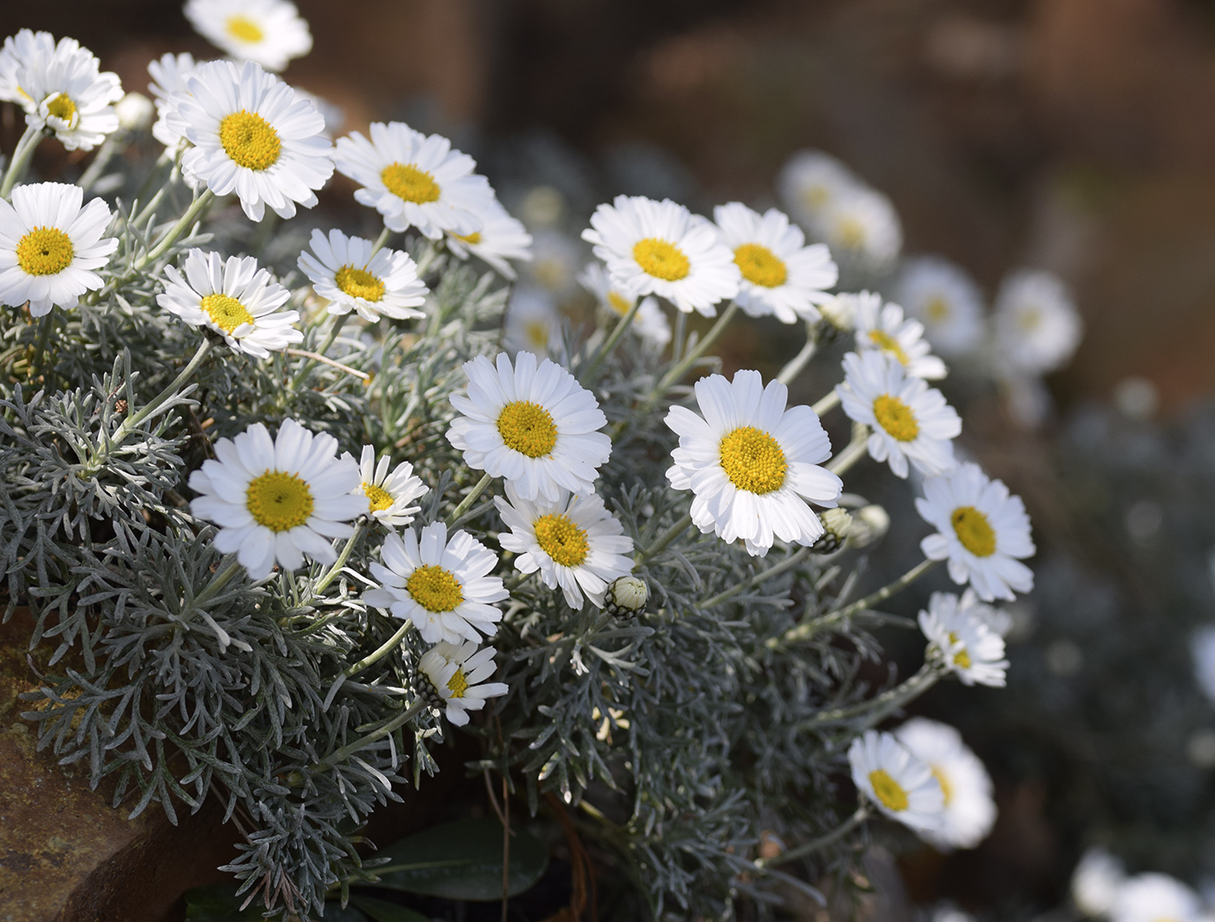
Depth of the yellow pollen disc at x=753, y=460 from the viewer? Answer in centimetres. Round it. Just the number. -> 22
Depth of pixel x=258, y=735 from the viewer? Answer in centimetres. Round it. Just the number. -> 23
Depth of pixel x=543, y=381 from the viewer? Answer in centimetres. Round it. Just the number. -> 22
Depth of pixel x=580, y=681 from the viewer? Answer in centimetres. Round it. Just the number. -> 25
Depth of pixel x=994, y=554 from the viewer? Answer in centimetres. Round it. Just the number. -> 25
Estimate, in the real 3D scene, the distance from pixel x=258, y=735 to the yellow pollen disc at x=753, y=460. Answer in centimetres. Round it. Just the number. -> 9
